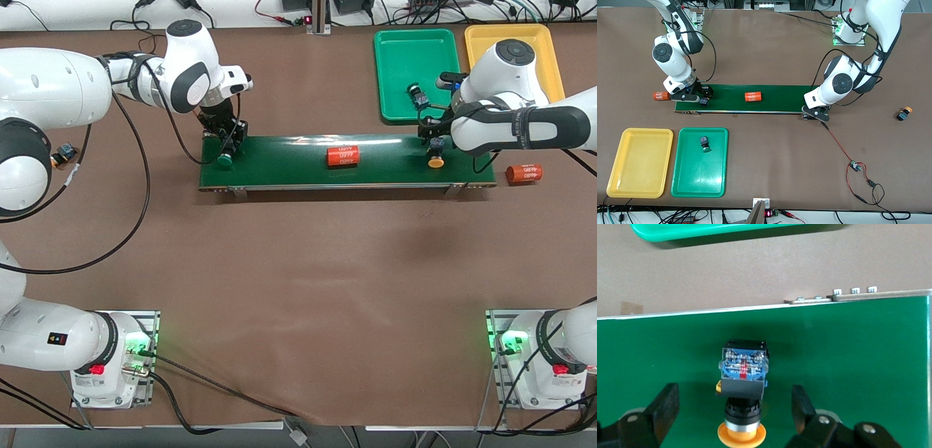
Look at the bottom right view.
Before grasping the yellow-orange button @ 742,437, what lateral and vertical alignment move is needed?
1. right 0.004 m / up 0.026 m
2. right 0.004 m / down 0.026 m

2.

